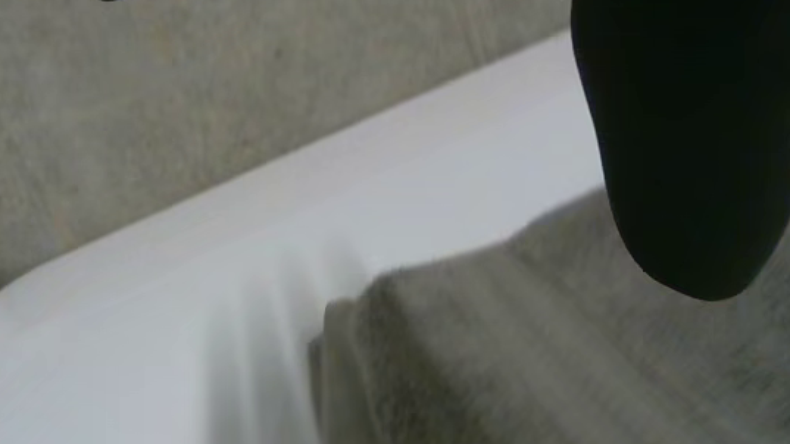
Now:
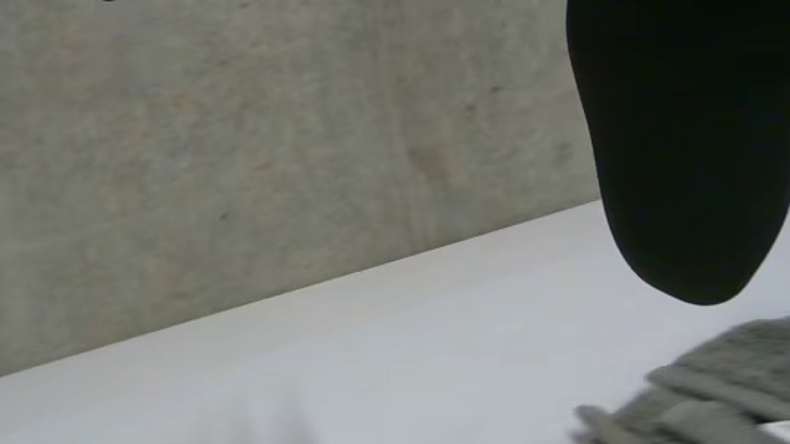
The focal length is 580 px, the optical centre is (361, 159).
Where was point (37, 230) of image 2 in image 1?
[91, 95]
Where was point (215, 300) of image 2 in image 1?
[283, 142]
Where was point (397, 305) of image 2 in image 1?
[480, 118]
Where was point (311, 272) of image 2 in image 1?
[374, 101]
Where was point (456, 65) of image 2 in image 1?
out of view
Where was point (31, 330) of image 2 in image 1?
[110, 194]
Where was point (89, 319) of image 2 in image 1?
[163, 177]
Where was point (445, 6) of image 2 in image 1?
out of view
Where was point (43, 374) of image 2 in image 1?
[134, 232]
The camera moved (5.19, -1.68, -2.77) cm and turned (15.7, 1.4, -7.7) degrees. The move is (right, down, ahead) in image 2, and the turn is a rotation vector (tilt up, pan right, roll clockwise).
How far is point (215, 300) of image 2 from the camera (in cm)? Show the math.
In image 1: (283, 142)
Lens distortion: small
With the camera's turn undone = (283, 142) rotated by (-15.7, -1.4, 7.7) degrees = (258, 292)
Shift in x = 258 − 215 = 43 px
Pixels from centre = 258 − 361 = -103 px
Depth = (focal length × move right − pixels from centre × move ahead) ÷ shift = (580 × 5.19 − (-103) × (-2.77)) ÷ 43 = (3010.2 − 285.31) ÷ 43 = 2724.89 ÷ 43 = 63.4 cm
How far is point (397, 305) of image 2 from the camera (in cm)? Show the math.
In image 1: (480, 118)
Lens distortion: small
With the camera's turn undone = (480, 118) rotated by (-15.7, -1.4, 7.7) degrees = (461, 294)
Shift in x = 461 − 397 = 64 px
Pixels from centre = 461 − 361 = 100 px
Depth = (focal length × move right − pixels from centre × move ahead) ÷ shift = (580 × 5.19 − 100 × (-2.77)) ÷ 64 = (3010.2 − (-277)) ÷ 64 = 3287.2 ÷ 64 = 51.4 cm
